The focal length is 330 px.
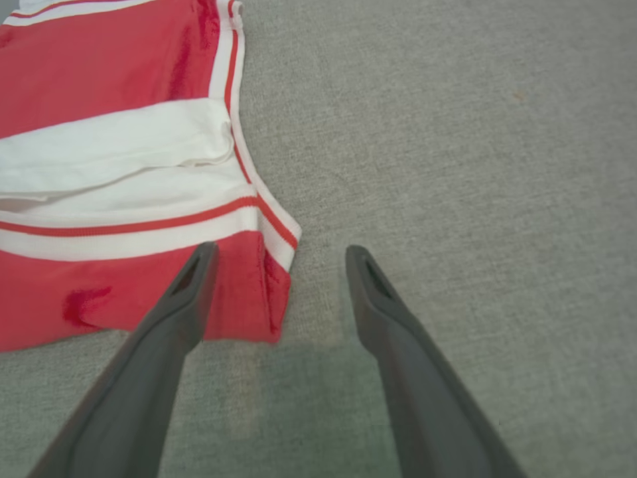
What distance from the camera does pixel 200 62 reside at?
0.168 m

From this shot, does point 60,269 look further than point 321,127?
No

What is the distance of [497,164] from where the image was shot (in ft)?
0.467

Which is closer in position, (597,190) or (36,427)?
(36,427)

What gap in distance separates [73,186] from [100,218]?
0.016 m

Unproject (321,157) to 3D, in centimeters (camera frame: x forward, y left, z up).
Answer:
(14.4, -0.1, 3.7)

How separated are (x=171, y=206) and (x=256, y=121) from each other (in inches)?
2.37

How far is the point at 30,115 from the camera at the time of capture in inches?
6.20

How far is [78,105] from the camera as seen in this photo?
0.518 ft

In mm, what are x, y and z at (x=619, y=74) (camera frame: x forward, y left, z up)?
(162, -145, 79)

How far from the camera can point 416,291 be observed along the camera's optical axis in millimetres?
124

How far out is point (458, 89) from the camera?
157 millimetres

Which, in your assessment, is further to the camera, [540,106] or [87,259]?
[540,106]

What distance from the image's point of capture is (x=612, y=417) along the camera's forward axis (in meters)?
0.111

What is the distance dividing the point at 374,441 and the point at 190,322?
0.242 ft

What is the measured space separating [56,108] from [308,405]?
19.4 cm

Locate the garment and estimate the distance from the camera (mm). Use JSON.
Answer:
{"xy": [27, 166], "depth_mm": 115}

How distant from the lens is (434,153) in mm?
144
